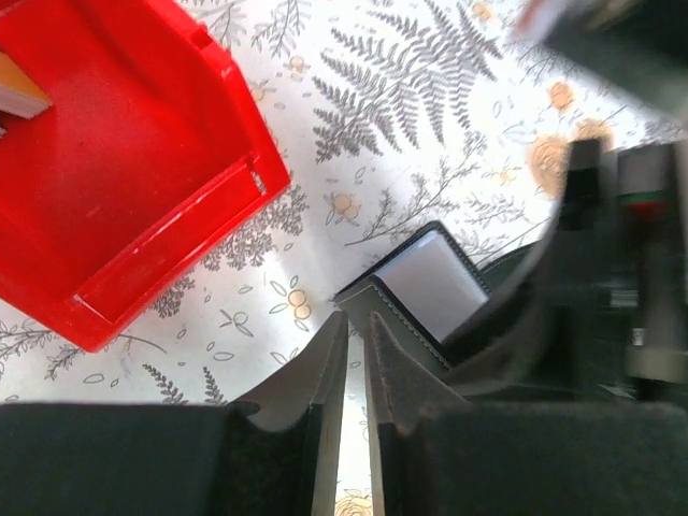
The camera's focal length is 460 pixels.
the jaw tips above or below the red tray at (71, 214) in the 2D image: below
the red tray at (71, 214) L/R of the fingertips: left
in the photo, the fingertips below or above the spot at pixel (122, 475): above
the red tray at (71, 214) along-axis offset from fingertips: 3.2 in
